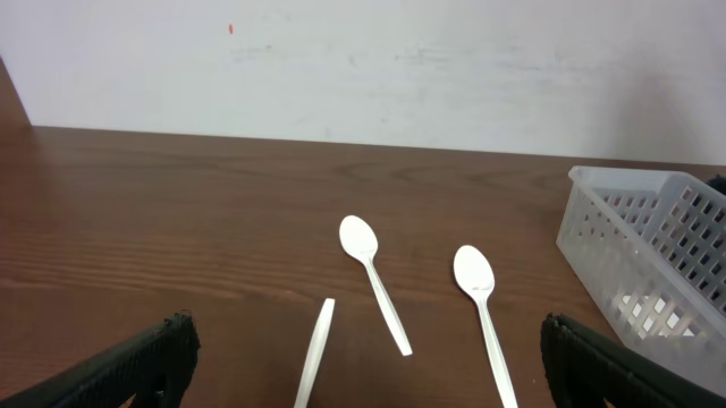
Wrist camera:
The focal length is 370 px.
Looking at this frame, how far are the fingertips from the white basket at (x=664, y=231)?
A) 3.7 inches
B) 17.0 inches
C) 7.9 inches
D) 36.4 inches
B) 17.0 inches
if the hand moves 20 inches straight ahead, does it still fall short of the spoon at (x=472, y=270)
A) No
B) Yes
A) No
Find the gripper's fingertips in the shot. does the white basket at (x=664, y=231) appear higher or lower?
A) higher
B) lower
A) higher
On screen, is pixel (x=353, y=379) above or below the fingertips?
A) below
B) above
A) below
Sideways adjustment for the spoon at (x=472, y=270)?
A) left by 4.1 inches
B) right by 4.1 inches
B) right by 4.1 inches
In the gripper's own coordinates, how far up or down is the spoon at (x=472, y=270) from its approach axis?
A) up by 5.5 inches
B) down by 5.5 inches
B) down by 5.5 inches
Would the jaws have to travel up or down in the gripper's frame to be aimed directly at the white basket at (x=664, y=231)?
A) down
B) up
A) down
